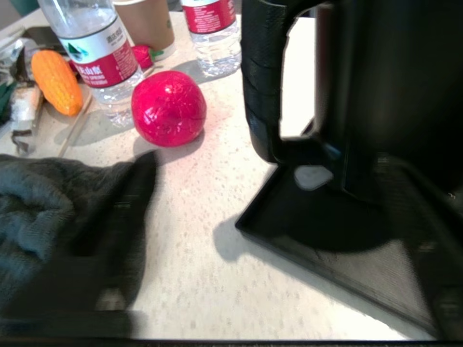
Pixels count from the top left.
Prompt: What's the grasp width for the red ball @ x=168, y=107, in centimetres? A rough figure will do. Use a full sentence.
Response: The true width of the red ball @ x=168, y=107 is 8 centimetres.

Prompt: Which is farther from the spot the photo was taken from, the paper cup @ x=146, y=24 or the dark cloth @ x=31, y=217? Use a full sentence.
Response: Comparing the dark cloth @ x=31, y=217 and the paper cup @ x=146, y=24, the more distant object is the paper cup.

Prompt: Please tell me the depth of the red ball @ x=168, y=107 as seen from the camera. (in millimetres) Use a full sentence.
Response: The z-distance from the camera to the red ball @ x=168, y=107 is 317 millimetres.

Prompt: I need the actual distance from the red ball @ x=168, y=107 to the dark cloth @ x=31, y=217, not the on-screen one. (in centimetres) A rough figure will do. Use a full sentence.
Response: Between the red ball @ x=168, y=107 and the dark cloth @ x=31, y=217, the distance is 17 centimetres.

